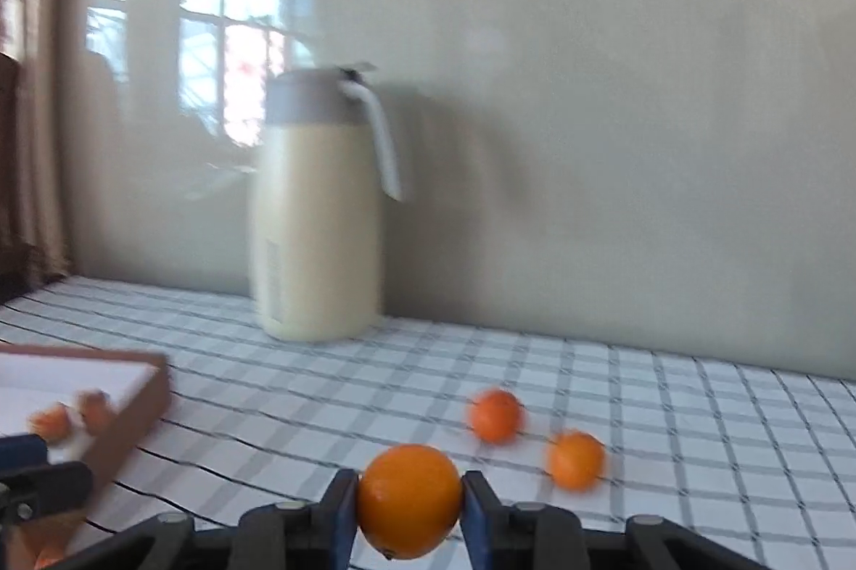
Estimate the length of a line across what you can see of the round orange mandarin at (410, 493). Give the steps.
Physical span ≈ 3.0 cm
Endpoints: (410, 444), (410, 559)
Span in pixels = 559 - 444 = 115 px
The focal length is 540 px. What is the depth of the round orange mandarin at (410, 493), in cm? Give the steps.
Distance = focal length * physical span / span in pixels = 540 * 3.0 / 115 = 14.1 cm
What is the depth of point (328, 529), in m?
0.100
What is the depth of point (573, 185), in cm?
53.8
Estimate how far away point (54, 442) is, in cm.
34.7
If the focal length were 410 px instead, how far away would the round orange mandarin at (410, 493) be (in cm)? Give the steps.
Distance = focal length * physical span / span in pixels = 410 * 3.0 / 115 = 10.7 cm
